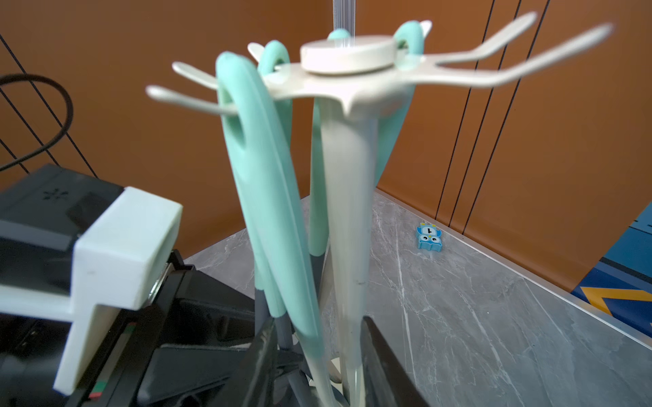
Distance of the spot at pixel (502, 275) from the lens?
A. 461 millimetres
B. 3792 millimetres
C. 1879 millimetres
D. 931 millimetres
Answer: A
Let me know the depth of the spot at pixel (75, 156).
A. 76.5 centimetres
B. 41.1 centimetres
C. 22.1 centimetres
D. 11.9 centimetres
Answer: B
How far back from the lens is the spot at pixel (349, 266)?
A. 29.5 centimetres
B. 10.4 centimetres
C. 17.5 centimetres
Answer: B
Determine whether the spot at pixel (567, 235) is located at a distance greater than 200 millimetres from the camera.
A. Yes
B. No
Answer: A
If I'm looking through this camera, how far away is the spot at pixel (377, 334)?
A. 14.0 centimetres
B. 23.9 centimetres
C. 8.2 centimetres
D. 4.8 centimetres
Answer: C
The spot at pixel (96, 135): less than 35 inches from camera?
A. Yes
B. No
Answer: A
